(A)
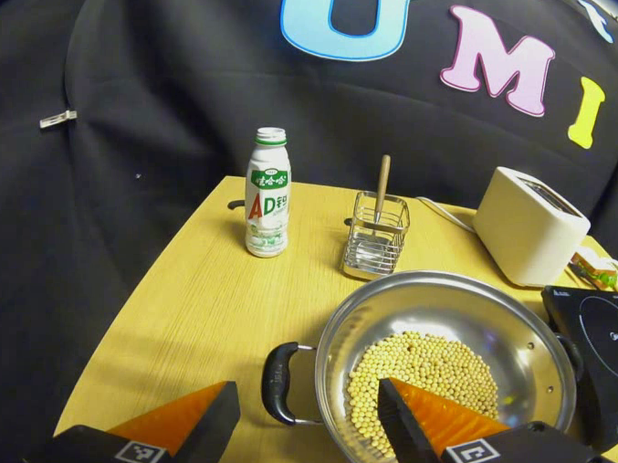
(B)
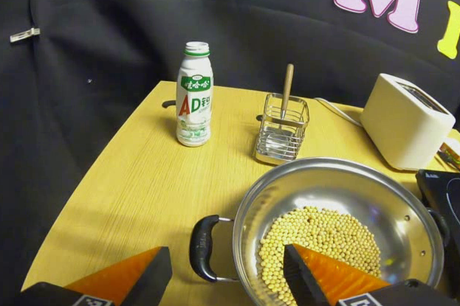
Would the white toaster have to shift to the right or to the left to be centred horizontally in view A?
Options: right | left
left

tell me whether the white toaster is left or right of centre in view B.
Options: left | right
right

